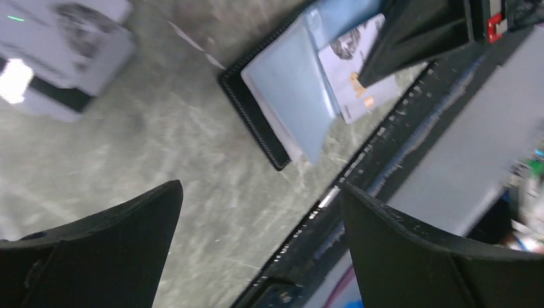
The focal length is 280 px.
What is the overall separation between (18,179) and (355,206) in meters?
0.183

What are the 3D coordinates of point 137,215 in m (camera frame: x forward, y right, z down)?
(0.101, -0.049, 0.022)

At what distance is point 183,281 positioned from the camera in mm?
261

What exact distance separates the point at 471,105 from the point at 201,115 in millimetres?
380

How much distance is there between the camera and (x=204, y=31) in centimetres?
16.8

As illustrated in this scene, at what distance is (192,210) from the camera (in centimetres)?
22.7

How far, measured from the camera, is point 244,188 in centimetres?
24.5

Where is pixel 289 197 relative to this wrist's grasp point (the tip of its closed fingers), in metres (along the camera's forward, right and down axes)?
(0.132, 0.025, 0.025)

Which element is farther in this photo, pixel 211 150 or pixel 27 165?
pixel 211 150

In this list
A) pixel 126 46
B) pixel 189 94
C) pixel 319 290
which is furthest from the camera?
pixel 319 290

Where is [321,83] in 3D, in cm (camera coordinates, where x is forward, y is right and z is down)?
(21.6, 3.9, -5.7)

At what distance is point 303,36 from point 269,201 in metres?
0.151

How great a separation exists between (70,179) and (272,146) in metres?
0.140

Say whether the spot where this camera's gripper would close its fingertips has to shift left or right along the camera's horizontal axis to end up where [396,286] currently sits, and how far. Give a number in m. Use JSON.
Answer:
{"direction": "right", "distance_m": 0.044}

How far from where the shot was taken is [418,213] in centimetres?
46.3

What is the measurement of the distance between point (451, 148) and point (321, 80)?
0.308 meters

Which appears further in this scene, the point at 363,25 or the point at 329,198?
the point at 329,198

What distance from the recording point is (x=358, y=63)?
0.222m

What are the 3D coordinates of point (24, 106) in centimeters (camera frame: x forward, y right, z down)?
(14.0, -12.7, -2.5)

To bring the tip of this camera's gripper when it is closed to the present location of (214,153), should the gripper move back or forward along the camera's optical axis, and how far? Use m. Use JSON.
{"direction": "forward", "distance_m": 0.063}

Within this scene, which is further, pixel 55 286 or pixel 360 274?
pixel 360 274

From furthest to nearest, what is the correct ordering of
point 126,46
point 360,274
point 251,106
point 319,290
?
point 319,290
point 251,106
point 126,46
point 360,274

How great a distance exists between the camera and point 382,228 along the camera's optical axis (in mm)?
93

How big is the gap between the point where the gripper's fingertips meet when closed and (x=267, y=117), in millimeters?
75

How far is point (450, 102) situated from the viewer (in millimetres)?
342

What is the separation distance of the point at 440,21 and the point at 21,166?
0.919ft

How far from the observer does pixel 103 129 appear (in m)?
0.165
